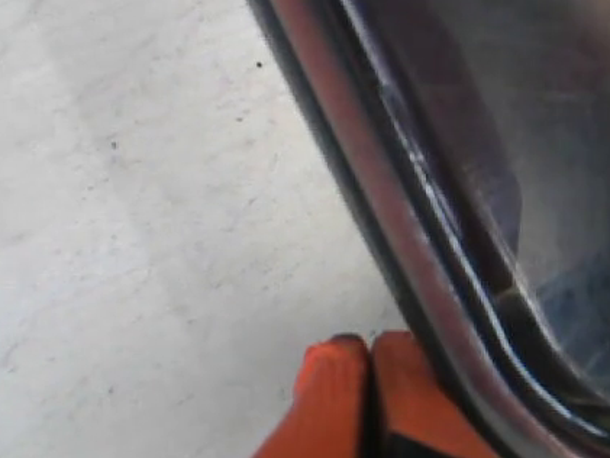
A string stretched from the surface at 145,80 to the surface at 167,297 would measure 5.0 centimetres.
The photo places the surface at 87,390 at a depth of 16.0 centimetres.
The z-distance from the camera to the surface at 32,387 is 15.8 centimetres.
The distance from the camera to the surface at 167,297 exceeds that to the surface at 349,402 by 7.1 centimetres.
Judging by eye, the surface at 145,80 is 16.6 centimetres from the camera.
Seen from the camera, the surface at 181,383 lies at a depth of 16.3 centimetres.
